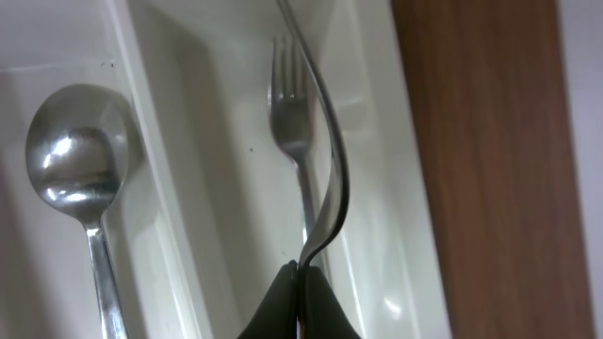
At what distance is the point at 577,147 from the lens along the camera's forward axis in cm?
26.8

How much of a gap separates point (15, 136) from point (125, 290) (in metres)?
0.094

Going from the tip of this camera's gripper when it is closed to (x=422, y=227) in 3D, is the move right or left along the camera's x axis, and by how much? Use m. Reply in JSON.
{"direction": "right", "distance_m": 0.067}

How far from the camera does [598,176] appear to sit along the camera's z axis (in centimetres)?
25.9

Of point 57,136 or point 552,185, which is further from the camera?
point 552,185

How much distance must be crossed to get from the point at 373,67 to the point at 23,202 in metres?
0.188

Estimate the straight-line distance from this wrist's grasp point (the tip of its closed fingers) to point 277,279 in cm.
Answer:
1.5

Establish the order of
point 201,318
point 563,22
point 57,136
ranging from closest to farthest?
point 57,136
point 201,318
point 563,22

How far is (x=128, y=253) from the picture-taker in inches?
6.40

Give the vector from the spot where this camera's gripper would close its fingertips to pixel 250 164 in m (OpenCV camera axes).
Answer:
(-0.029, -0.037, 0.088)

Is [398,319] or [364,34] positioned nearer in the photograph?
[364,34]

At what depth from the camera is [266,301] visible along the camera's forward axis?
0.227 feet

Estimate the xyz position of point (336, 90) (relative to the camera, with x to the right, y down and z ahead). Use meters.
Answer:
(0.022, -0.045, 0.176)

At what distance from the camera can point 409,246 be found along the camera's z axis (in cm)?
16.4

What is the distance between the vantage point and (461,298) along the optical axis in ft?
0.765

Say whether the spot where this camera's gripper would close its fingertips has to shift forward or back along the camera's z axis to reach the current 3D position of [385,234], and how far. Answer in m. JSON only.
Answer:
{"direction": "forward", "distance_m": 0.079}

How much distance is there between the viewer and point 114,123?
15.5cm

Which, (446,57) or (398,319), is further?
(446,57)

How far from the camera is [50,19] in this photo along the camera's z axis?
154mm

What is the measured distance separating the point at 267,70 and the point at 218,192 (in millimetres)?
78

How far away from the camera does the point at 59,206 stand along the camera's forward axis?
147 mm

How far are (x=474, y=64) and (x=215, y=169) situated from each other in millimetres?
217

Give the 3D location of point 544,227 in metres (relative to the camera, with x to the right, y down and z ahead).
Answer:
(0.214, 0.052, 0.264)

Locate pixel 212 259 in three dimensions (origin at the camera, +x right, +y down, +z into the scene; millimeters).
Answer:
(-50, 52, 175)

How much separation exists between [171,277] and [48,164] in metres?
0.083

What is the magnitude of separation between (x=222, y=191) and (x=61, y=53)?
0.107 metres

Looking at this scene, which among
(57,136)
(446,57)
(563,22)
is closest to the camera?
(57,136)
